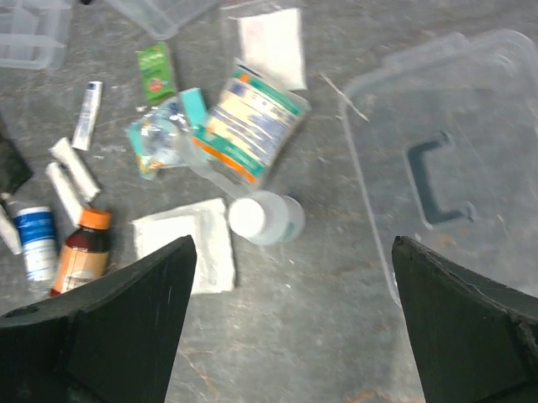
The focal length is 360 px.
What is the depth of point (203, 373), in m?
0.378
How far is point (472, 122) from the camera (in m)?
0.330
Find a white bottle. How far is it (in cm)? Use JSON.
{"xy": [267, 216], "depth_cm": 27.4}
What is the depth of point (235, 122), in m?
0.358
